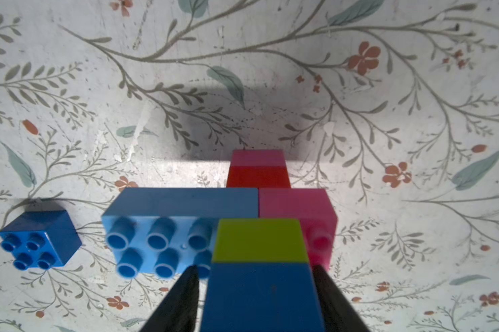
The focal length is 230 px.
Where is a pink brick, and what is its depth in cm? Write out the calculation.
Location: (245, 157)
Edge pixels: (232, 157), (284, 158)
Apparent span = sqrt((284 - 232)**2 + (158 - 157)**2) = 52 px
Actual span ~ 3.1 cm
Depth = focal length * actual span / apparent span = 230 * 3.1 / 52 = 13.7 cm
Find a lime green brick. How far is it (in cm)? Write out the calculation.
Location: (251, 239)
Edge pixels: (216, 240), (303, 240)
Apparent span = 303 - 216 = 87 px
Actual span ~ 3.1 cm
Depth = focal length * actual span / apparent span = 230 * 3.1 / 87 = 8.2 cm
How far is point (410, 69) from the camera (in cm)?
12.2
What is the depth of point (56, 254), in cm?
15.2
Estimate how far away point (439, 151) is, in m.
0.14
